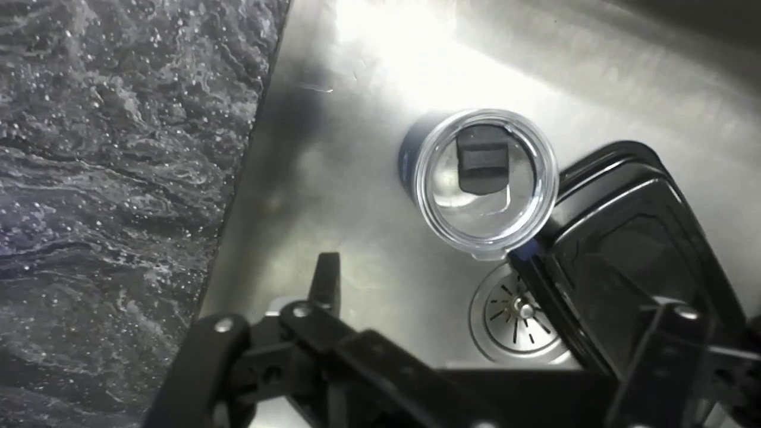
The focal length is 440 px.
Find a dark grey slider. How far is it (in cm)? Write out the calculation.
Location: (482, 160)
Endpoints: (482, 124), (483, 195)
Size in the image = sqrt((483 - 482)^2 + (195 - 124)^2) = 71 px
True size: about 4.3 cm
Depth = focal length * true size / size in the image = 440 * 4.3 / 71 = 26.6 cm
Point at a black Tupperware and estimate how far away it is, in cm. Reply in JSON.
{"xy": [636, 238], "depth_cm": 34.3}
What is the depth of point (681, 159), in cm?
37.7
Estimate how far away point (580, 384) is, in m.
0.091
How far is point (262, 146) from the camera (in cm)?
35.9
